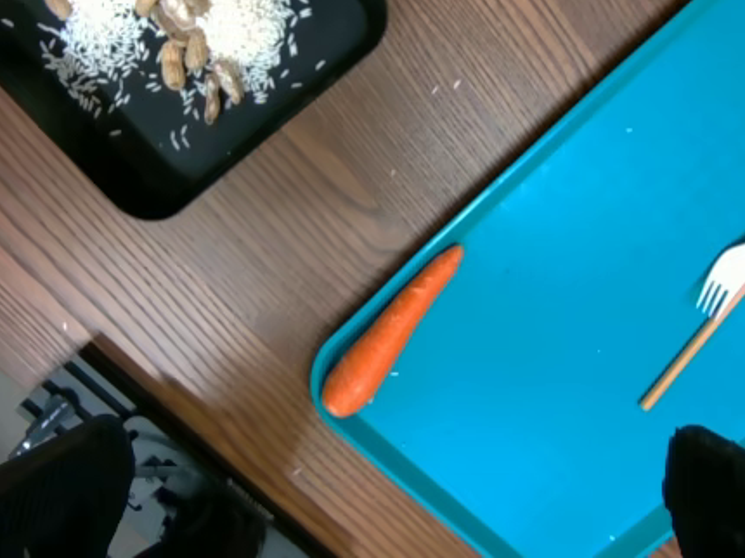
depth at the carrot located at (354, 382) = 36.0cm.
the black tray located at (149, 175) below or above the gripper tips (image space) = Above.
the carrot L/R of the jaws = Left.
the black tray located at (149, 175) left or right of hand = Left.
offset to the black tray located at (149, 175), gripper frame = Left 15.3cm, then down 3.9cm, then forward 25.5cm.
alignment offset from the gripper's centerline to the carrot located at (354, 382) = Left 3.0cm, then down 16.3cm.
